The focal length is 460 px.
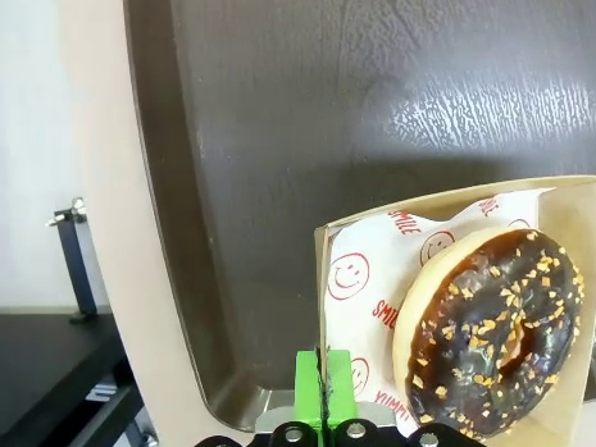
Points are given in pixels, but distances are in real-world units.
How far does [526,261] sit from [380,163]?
0.108 meters

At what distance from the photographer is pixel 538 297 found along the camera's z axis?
163mm

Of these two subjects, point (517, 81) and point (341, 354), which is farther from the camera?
point (517, 81)

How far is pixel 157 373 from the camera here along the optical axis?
1.047 ft

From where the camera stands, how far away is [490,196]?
16.5 centimetres

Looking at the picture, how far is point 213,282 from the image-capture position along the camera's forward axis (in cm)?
28.2

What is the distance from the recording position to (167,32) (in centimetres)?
24.7

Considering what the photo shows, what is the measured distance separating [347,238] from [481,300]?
54mm

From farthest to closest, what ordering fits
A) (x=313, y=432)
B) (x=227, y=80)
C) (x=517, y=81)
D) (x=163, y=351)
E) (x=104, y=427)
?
(x=104, y=427) → (x=163, y=351) → (x=227, y=80) → (x=517, y=81) → (x=313, y=432)

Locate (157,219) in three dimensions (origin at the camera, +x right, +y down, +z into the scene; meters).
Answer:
(-0.079, -0.002, 0.253)

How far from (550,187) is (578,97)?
0.303 ft

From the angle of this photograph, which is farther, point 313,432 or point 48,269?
point 48,269

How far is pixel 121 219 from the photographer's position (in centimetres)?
29.1

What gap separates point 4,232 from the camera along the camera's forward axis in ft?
4.312

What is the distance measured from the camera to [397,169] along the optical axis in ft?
0.810

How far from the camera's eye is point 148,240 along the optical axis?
29.2 centimetres

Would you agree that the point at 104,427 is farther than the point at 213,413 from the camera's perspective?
Yes

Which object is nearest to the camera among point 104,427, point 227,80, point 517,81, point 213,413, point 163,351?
point 517,81

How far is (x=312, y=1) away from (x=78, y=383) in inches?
40.11

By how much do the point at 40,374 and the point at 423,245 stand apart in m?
1.068

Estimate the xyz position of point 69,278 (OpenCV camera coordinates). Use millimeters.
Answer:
(-680, 159, 1261)

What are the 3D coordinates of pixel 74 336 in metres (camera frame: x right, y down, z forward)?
(-0.612, 0.301, 1.141)

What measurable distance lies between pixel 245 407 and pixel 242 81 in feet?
0.677
